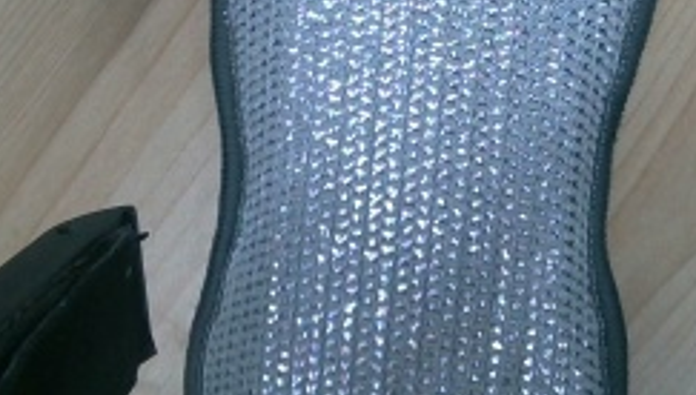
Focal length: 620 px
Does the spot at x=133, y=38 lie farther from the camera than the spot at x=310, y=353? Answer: yes
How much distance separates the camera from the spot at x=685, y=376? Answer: about 0.141 m
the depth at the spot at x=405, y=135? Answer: about 0.135 m
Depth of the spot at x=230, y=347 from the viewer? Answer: about 0.141 m
